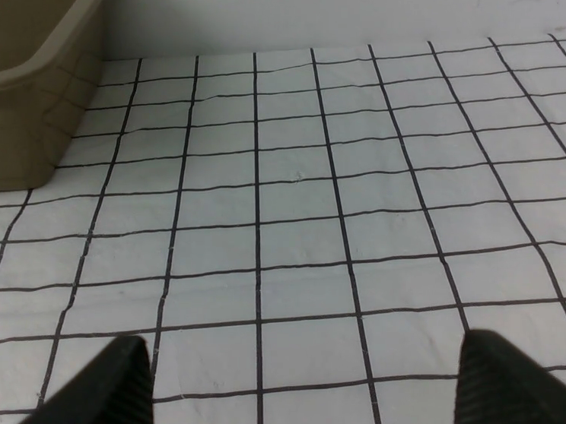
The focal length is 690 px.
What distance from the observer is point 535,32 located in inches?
22.75

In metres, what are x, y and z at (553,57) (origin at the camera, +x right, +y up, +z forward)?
(0.211, 0.121, 0.542)

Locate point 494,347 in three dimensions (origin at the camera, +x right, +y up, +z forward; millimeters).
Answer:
(32, -21, 106)

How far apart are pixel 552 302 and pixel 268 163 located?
195 mm

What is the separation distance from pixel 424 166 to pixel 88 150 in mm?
229

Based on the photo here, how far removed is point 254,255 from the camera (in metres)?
0.375

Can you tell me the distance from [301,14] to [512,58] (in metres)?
0.173

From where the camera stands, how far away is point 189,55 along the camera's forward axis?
59.7 centimetres

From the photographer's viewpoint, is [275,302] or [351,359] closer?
[351,359]

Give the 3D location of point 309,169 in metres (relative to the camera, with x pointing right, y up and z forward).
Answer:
(0.017, 0.027, 0.439)

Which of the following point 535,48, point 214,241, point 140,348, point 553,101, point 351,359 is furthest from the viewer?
point 535,48

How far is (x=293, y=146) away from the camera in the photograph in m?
0.464

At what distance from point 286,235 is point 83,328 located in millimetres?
119

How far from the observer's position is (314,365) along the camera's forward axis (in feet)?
1.018

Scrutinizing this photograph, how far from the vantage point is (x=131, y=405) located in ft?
0.344

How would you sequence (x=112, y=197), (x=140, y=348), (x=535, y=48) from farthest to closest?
(x=535, y=48) → (x=112, y=197) → (x=140, y=348)

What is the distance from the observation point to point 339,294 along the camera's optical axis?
34.6 centimetres

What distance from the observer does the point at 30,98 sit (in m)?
0.391

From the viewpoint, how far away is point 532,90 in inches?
19.78

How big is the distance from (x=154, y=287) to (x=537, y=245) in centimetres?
20.2

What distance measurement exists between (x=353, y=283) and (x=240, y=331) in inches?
2.50

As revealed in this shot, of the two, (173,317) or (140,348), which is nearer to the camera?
(140,348)

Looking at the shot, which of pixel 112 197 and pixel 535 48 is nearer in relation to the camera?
pixel 112 197
